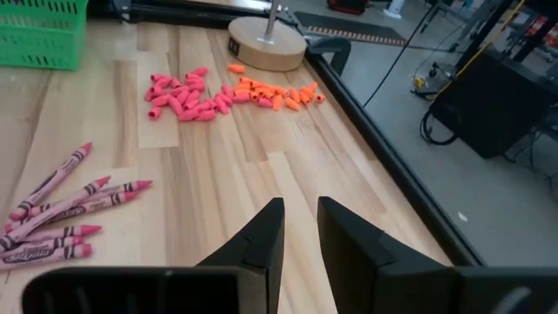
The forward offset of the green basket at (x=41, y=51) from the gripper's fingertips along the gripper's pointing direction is 9.8 in.
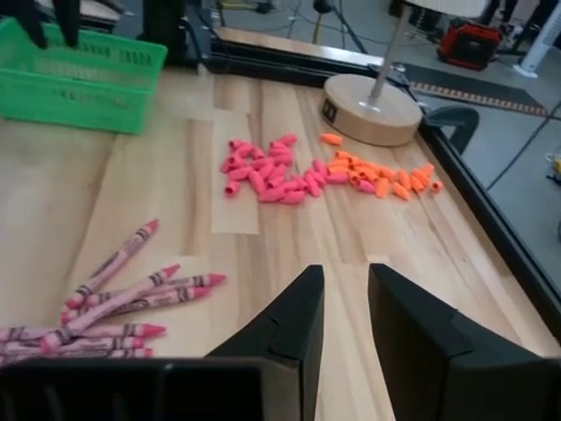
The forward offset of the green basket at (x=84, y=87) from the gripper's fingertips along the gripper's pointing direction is 10.4 in.
